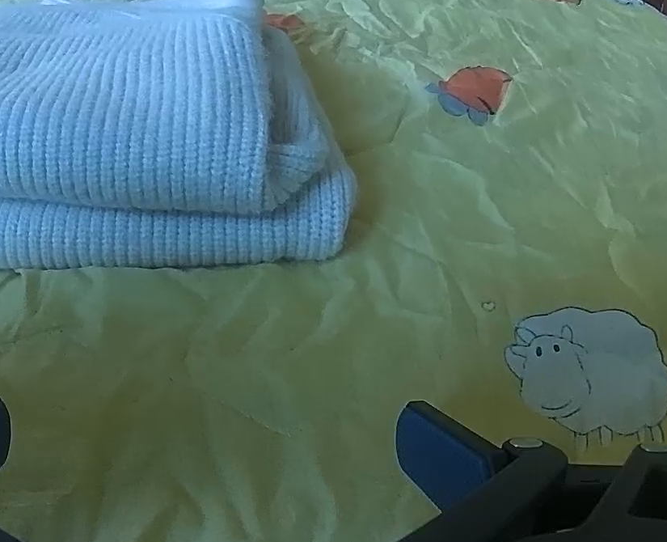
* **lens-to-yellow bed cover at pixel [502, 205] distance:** 0.28 m
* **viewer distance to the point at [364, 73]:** 0.38 m
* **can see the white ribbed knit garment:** Yes
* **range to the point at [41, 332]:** 0.19 m
